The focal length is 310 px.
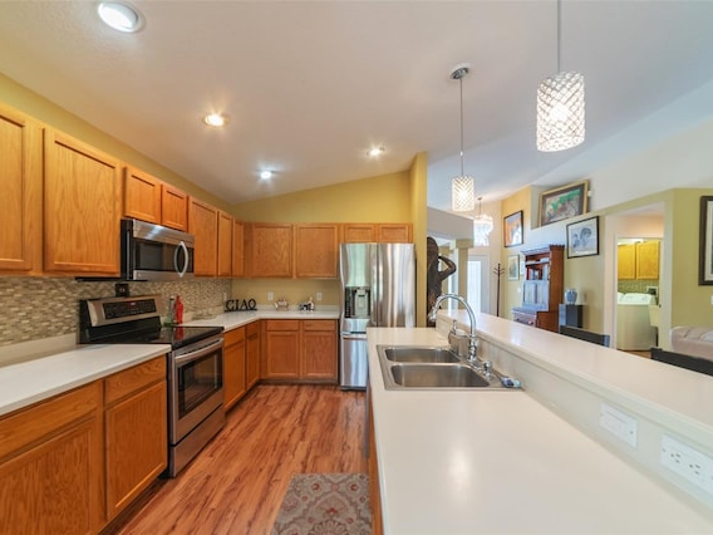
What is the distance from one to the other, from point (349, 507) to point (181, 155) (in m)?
3.04

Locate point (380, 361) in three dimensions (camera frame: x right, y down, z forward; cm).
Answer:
(14, 52, 171)

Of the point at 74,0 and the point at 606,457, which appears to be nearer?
the point at 606,457

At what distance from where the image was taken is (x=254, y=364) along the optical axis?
3599 mm

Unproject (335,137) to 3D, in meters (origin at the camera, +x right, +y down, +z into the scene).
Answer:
(-0.20, -1.25, 2.98)

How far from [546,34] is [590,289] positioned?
4.90 m

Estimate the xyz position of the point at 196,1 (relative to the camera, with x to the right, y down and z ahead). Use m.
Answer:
(-0.71, -1.17, 1.37)

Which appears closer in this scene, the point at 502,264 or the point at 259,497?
the point at 259,497

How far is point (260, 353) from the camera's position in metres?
3.76

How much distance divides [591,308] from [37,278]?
7.06 m

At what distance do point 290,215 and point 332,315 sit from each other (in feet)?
5.19

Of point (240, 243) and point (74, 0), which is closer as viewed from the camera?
point (74, 0)

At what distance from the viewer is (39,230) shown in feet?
4.91

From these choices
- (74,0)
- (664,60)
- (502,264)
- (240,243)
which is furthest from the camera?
(502,264)

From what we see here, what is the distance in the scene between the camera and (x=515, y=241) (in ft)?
25.5

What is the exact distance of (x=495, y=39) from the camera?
6.69ft

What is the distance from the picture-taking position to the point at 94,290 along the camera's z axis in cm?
215

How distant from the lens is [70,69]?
164 cm

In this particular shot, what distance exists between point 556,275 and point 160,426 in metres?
6.77

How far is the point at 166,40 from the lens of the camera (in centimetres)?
154

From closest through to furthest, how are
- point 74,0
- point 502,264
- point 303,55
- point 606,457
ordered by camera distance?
1. point 606,457
2. point 74,0
3. point 303,55
4. point 502,264

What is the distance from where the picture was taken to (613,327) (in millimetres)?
5275

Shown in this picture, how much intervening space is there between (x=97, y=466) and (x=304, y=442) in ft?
4.61
